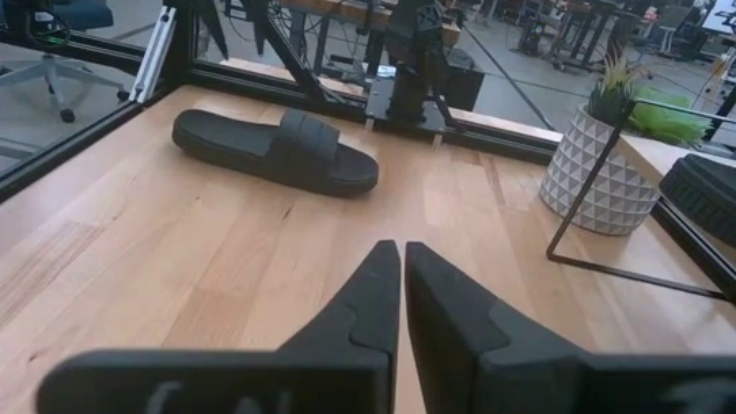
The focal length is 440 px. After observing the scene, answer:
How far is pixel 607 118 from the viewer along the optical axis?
1.661ft

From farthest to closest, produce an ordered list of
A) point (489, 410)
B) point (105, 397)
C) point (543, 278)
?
point (543, 278) → point (489, 410) → point (105, 397)

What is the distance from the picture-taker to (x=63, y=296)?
29.1 cm

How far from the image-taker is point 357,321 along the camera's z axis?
0.07 m

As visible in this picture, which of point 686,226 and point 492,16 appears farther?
point 492,16

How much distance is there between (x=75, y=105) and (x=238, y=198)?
2.38 meters

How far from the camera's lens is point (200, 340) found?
0.947 feet

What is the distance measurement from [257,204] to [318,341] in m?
0.39

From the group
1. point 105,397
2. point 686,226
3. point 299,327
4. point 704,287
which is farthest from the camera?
point 686,226

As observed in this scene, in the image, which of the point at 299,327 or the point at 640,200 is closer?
the point at 299,327

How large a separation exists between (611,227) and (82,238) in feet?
1.83

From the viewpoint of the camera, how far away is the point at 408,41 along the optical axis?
0.61 m

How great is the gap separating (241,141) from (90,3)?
2188mm

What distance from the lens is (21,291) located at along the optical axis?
287 mm

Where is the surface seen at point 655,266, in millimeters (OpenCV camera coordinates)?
(326, 68, 511)

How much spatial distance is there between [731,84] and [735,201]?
420.0cm

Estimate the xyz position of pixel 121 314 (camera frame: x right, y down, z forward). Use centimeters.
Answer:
(-16.5, 7.2, 29.0)

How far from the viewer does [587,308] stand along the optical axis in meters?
0.42

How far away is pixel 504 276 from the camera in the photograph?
430 millimetres

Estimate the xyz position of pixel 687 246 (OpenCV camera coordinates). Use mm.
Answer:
(398, 49, 560)

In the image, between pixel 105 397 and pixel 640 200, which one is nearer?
pixel 105 397

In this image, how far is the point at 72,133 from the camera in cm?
46.5

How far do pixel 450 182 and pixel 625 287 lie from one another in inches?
8.91
